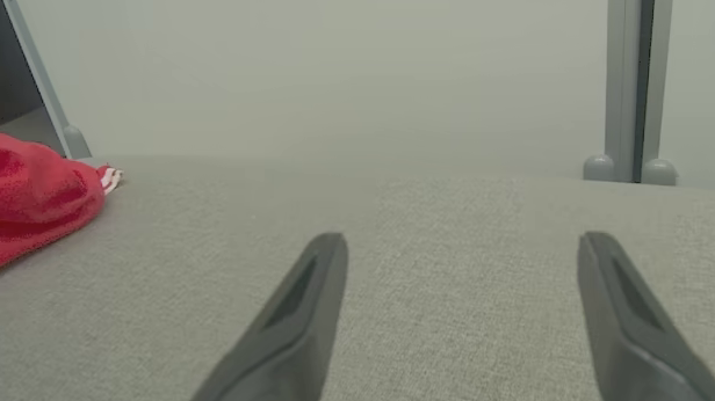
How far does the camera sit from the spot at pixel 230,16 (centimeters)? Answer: 84.8 cm
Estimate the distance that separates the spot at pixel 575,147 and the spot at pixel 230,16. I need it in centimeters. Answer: 51.3 cm
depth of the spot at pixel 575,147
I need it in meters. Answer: 0.683 m
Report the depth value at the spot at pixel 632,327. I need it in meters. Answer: 0.077 m
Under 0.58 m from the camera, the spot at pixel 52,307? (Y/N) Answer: Y
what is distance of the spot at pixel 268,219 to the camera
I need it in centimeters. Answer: 39.1 cm
